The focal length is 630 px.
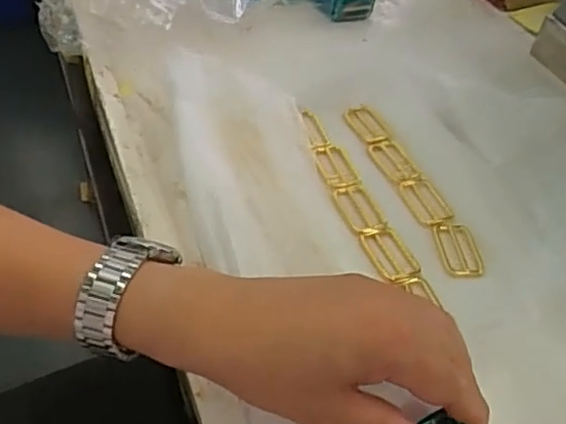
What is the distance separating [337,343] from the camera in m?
0.302

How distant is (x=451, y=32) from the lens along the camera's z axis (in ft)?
2.376

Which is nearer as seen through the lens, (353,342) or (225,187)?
(353,342)

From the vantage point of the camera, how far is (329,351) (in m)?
0.302

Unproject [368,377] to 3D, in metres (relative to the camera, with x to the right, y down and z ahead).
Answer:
(0.041, 0.079, 0.302)

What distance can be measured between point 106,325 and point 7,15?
1.927 m

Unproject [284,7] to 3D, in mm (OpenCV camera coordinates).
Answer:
(2, -225, 695)

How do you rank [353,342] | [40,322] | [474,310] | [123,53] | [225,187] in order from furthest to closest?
[123,53] → [225,187] → [474,310] → [40,322] → [353,342]

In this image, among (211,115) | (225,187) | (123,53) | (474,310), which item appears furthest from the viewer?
(123,53)

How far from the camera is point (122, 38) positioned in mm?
615

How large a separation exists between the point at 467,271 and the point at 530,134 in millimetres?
153

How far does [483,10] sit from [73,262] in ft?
2.056

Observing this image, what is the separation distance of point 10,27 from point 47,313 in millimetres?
1896

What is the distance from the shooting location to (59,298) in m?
0.341

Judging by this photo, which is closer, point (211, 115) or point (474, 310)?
point (474, 310)

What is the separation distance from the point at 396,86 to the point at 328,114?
0.237 ft

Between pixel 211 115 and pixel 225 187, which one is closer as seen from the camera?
pixel 225 187

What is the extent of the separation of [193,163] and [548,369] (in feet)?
0.982

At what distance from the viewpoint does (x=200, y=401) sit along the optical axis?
0.382m

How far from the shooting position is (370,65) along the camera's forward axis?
63.9cm

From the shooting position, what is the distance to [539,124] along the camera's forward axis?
0.538 m

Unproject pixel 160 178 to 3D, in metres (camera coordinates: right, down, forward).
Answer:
(-0.100, -0.027, 0.515)

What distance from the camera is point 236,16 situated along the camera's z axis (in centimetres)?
65.2
